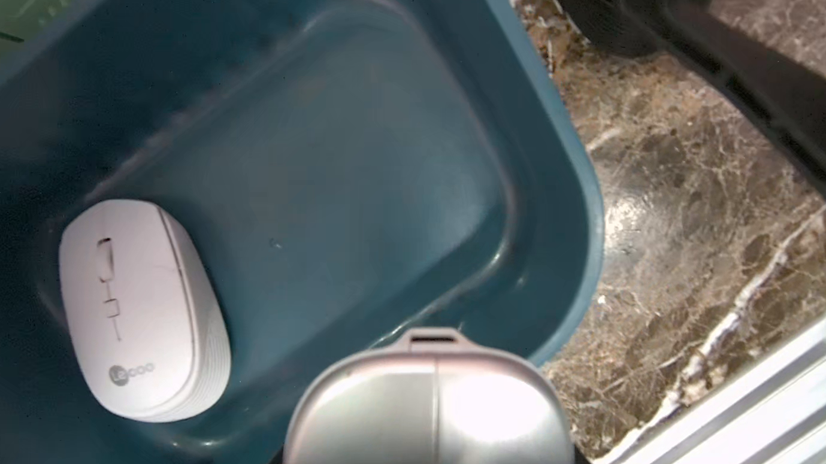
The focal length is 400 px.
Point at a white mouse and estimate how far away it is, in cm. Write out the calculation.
Pixel: (143, 311)
Endpoints: (110, 200), (173, 420)
Size in pixels = √((173 - 110)² + (420 - 200)²) = 229 px
Physical size ≈ 9.6 cm
Depth = focal length × physical size / size in pixels = 400 × 9.6 / 229 = 16.8 cm
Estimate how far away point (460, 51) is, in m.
0.161
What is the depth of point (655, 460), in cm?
21.0
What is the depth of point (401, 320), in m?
0.196
